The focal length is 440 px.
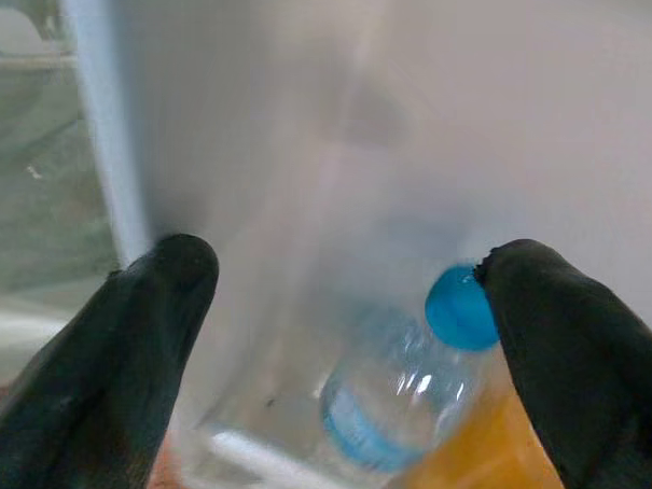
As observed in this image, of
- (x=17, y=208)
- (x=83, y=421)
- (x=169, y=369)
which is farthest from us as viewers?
(x=17, y=208)

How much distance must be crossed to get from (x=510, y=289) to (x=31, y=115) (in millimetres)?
310

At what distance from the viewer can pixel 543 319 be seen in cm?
8.0

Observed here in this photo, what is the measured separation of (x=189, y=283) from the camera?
3.43 inches

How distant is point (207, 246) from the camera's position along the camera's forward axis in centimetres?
9.9

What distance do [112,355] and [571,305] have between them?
74mm

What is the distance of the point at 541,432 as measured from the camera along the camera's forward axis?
8.0 centimetres

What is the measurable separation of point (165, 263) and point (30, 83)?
0.822 feet

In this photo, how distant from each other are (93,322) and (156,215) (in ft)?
0.085

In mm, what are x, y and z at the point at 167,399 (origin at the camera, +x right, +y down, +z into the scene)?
(-28, 28, 77)

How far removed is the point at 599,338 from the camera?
0.231 ft

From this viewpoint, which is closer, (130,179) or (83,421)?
(83,421)

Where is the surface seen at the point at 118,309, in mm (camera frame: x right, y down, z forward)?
(-33, 10, 68)

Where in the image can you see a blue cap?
[458, 305]

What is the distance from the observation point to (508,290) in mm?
88

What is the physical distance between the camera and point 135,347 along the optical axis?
0.214 feet

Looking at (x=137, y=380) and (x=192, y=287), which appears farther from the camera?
(x=192, y=287)

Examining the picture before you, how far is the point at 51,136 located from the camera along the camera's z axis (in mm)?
294
